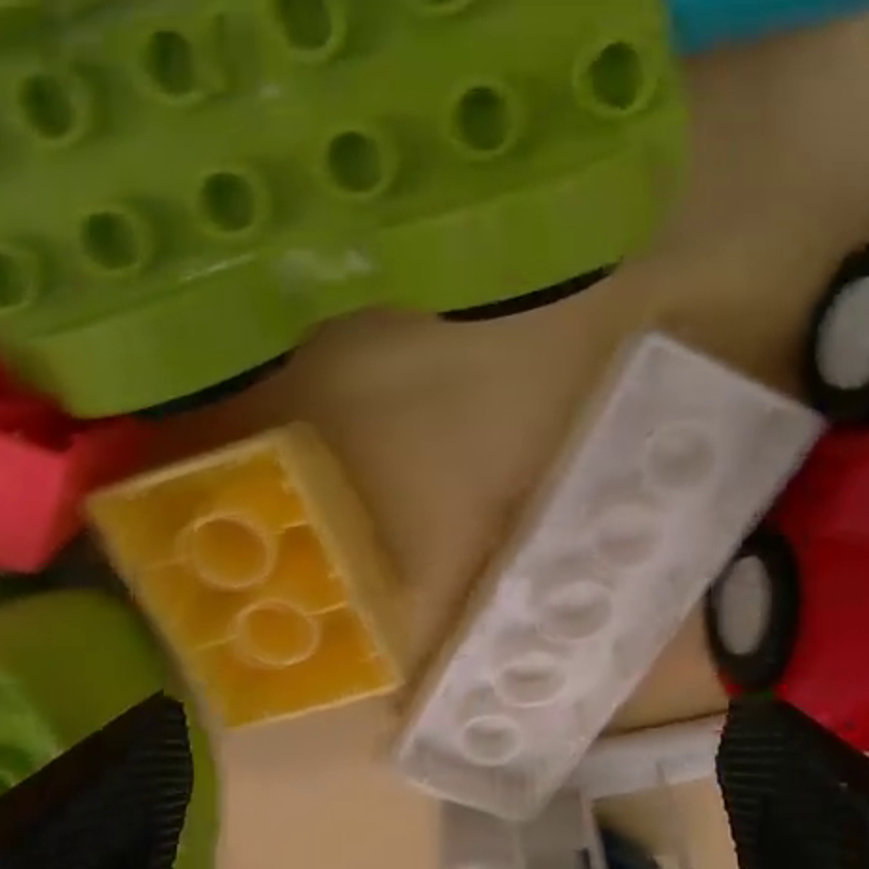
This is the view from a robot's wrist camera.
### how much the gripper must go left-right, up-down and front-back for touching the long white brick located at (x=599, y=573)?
Right 2.4 cm; up 0.0 cm; forward 3.5 cm

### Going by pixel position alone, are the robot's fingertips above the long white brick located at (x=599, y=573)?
No

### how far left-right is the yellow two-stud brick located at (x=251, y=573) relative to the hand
Left 3.2 cm

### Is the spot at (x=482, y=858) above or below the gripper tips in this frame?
Below

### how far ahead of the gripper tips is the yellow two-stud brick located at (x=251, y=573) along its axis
2.6 cm

